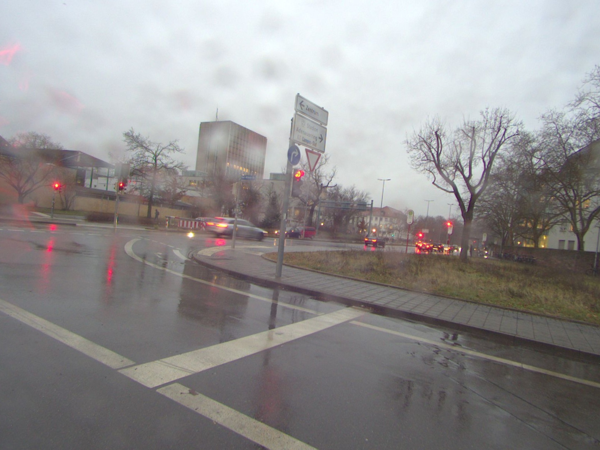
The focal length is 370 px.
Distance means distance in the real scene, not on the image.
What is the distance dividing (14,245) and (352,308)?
10273 mm

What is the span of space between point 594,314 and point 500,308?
2590 mm

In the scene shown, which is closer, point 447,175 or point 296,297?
point 296,297

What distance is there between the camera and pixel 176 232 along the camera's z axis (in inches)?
1163

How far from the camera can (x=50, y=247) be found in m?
11.5

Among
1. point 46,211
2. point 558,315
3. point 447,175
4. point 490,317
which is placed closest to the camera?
point 490,317

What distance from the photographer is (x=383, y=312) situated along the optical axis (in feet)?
27.6

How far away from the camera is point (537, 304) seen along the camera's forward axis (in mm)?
10342

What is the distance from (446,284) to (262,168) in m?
6.86

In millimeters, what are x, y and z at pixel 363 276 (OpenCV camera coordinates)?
(2121, 1646, 12359)

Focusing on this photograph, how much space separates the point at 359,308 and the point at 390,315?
0.70 metres

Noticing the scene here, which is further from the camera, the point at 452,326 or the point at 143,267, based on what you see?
the point at 143,267

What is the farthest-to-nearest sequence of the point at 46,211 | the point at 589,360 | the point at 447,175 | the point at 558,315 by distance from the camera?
the point at 46,211, the point at 447,175, the point at 558,315, the point at 589,360

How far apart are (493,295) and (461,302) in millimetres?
1529

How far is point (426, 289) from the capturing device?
36.3 ft

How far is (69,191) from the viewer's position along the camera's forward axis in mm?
47155

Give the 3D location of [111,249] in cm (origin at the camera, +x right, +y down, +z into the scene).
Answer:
(-679, 85, 1319)

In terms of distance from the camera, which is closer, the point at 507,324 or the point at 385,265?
the point at 507,324

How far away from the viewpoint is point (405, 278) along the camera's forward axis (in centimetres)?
1279

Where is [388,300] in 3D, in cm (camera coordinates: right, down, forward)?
(219, 181, 913)

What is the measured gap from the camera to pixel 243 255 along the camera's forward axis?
15644 mm

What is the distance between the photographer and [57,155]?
38.3 m

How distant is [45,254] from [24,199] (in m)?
47.7
